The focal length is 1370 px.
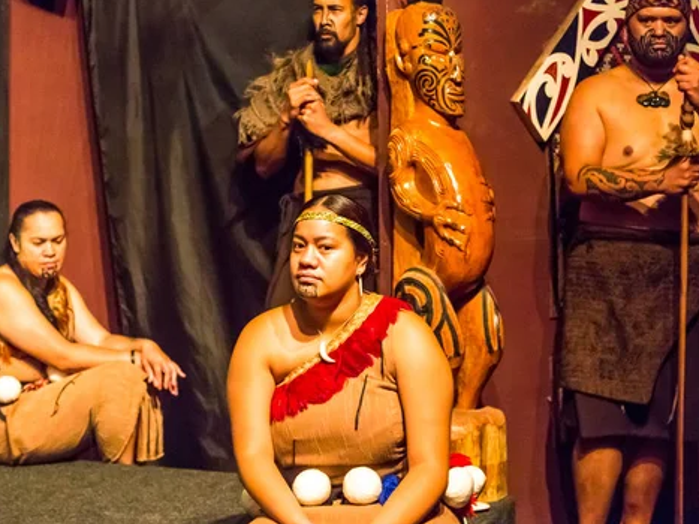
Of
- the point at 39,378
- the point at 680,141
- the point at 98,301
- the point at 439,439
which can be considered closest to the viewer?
the point at 439,439

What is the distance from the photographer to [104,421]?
15.3 ft

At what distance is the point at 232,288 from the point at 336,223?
2043 mm

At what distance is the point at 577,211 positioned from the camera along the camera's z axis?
4267 millimetres

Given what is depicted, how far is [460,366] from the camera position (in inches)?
153

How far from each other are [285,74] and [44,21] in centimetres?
131

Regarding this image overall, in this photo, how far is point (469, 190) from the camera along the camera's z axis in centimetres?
382

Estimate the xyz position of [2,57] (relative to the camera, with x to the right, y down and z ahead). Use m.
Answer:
(-1.33, -0.78, 5.26)

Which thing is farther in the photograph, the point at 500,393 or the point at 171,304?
the point at 171,304

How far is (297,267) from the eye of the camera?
3.12 m

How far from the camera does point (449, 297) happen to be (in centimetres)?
388

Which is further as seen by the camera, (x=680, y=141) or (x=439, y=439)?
(x=680, y=141)

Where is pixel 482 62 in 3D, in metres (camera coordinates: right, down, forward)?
(0.41, -0.61, 4.16)

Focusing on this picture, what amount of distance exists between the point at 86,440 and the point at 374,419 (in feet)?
6.20

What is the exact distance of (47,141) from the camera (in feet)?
18.0

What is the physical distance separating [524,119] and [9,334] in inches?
73.6

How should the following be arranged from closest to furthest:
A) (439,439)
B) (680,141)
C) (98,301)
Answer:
(439,439), (680,141), (98,301)

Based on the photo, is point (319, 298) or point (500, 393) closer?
point (319, 298)

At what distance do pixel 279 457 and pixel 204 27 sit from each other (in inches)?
93.6

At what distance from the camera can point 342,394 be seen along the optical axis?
10.3ft

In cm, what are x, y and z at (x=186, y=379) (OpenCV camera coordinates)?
(-62, 45, 523)

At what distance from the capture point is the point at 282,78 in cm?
468

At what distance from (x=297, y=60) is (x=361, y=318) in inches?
67.6
